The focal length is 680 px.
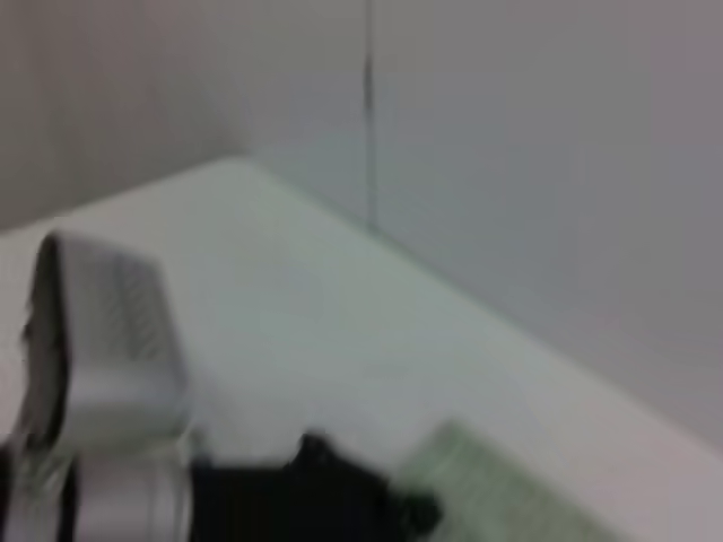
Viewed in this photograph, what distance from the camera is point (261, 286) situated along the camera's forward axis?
0.55 meters

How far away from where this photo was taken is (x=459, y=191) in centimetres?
48.9

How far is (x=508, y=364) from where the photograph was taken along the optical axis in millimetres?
477

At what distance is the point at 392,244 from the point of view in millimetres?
586

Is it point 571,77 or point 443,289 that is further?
point 443,289

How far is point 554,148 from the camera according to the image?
41.2 cm

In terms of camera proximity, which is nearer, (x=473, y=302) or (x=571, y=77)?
(x=571, y=77)

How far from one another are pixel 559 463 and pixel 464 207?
0.611 feet

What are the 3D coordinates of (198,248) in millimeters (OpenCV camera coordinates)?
(-146, -20, 585)

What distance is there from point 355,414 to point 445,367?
0.247 feet

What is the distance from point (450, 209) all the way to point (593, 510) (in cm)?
22.6

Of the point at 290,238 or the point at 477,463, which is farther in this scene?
the point at 290,238

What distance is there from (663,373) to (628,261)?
7.7 cm

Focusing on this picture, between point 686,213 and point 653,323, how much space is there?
7.8 centimetres

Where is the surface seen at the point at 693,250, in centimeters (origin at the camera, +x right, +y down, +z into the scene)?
(17.6, -1.2, 37.6)

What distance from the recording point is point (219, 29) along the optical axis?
25.08 inches

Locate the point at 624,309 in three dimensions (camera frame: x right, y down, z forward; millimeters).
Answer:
(159, 23, 430)

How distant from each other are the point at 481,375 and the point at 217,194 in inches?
12.71

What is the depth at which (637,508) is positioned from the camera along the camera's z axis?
1.276 ft

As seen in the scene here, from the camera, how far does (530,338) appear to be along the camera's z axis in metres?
0.50

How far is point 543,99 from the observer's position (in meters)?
0.40
